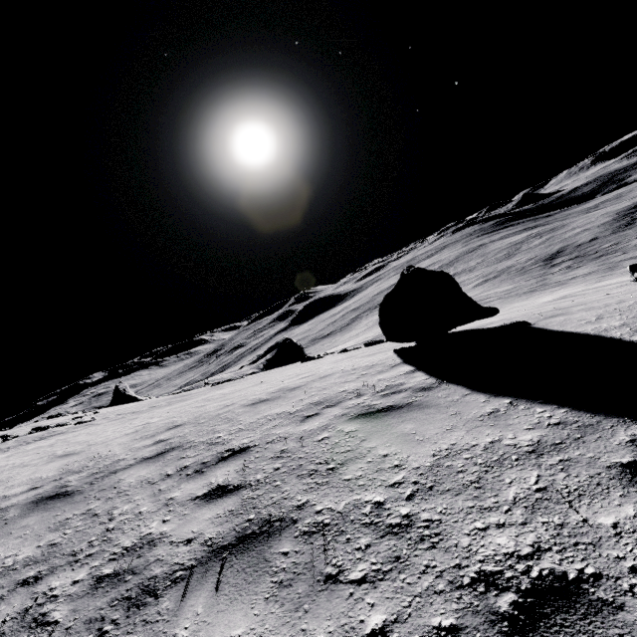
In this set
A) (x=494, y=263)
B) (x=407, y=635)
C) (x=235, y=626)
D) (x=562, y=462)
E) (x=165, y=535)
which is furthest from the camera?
(x=494, y=263)

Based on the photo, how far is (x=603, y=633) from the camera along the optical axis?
1.43 m

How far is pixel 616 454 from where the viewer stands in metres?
2.44

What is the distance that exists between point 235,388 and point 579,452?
38.1 feet

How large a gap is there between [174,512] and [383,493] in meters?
2.53

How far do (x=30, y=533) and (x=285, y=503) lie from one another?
3954 mm

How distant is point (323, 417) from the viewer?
5242 millimetres

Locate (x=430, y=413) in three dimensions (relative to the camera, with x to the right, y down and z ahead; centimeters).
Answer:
(146, 124, 414)

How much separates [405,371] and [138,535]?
499 centimetres

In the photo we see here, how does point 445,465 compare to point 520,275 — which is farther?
point 520,275

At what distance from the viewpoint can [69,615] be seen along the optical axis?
2.62 metres

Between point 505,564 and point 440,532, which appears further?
point 440,532

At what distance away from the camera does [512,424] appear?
3.31 meters

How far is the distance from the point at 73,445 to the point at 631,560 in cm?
1340

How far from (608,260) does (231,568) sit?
121 feet

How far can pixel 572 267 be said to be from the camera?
30078 mm

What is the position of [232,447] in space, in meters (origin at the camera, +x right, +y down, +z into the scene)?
(-1.40, 2.10, 5.20)

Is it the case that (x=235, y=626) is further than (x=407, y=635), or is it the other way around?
(x=235, y=626)

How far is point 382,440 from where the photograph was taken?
3842 millimetres

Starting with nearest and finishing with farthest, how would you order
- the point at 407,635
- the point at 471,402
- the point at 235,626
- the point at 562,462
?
the point at 407,635, the point at 235,626, the point at 562,462, the point at 471,402

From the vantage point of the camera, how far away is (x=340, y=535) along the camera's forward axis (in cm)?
254

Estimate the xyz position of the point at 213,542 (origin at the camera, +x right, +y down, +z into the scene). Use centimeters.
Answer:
(-97, 208, 295)

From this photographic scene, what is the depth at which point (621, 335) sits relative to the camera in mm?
4742
